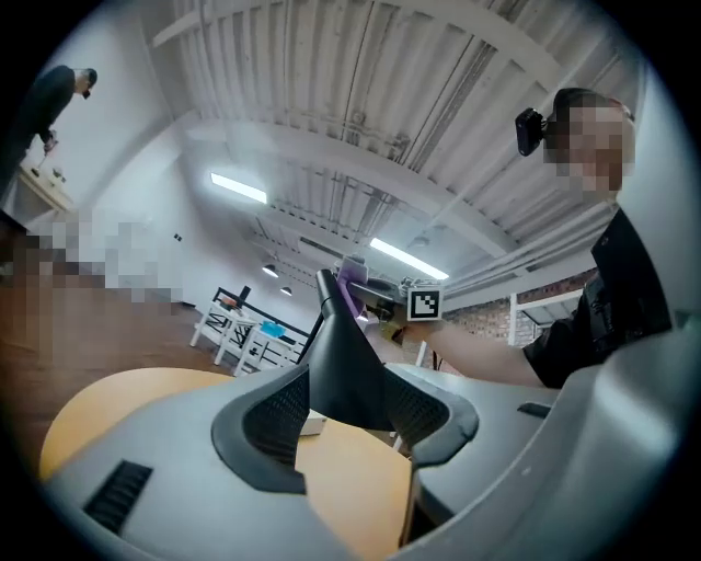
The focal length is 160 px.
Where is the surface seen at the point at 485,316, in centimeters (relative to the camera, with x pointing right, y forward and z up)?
(203.7, 202.3, -55.1)

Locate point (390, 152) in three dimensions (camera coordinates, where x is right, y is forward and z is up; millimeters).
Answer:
(450, 1507, 1367)

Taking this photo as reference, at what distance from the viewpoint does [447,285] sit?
2.642 meters

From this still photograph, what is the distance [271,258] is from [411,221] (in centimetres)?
448.1

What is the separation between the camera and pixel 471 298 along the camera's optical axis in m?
2.453

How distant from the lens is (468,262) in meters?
2.411

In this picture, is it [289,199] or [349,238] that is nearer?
[289,199]

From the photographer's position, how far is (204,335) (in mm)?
2336

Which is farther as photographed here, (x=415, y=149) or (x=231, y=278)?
(x=231, y=278)

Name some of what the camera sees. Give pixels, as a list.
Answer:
- black cone [342,367]

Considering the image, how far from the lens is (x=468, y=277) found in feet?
7.269

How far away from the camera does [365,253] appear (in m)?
3.277

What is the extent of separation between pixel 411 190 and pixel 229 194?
3.698 metres

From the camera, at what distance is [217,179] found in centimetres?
187.5

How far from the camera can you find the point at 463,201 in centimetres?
159.4

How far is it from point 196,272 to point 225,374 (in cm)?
281.2

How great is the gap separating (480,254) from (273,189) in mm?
3661

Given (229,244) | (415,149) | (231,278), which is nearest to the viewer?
(415,149)
